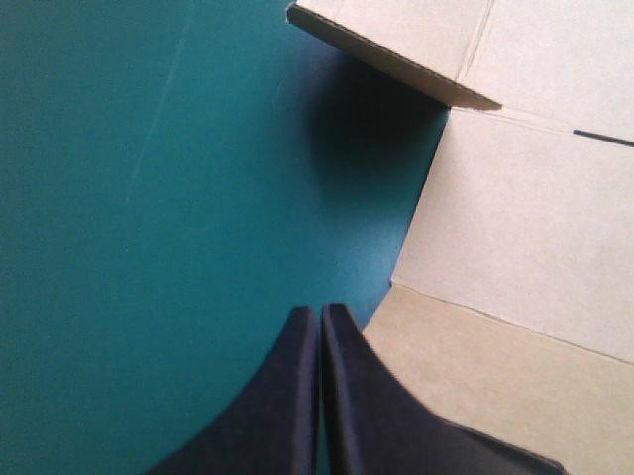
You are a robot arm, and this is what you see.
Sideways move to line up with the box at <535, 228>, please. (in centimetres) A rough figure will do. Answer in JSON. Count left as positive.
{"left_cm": -10}

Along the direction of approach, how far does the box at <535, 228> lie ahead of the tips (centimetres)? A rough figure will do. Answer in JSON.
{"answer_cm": 10}

